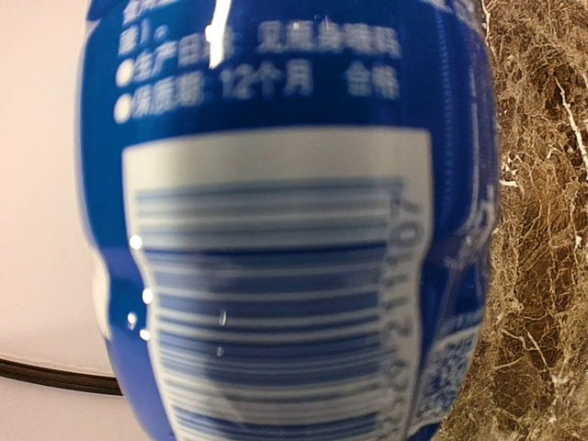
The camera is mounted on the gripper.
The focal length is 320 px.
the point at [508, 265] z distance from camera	28.3 cm
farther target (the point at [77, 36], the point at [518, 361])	the point at [77, 36]
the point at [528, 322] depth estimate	24.7 cm
